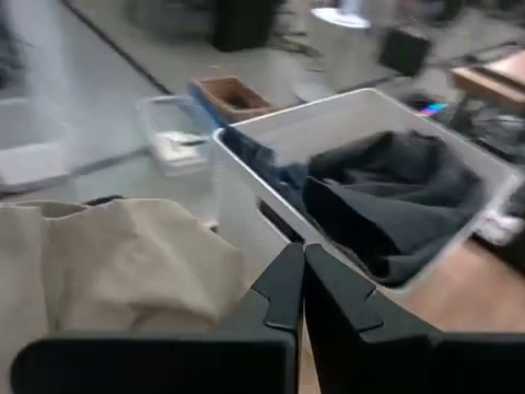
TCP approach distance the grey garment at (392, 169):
14.8 in
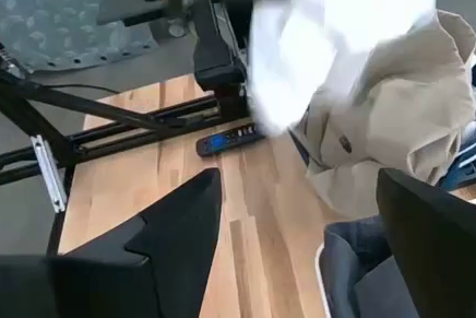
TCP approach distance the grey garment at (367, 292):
4.7 in
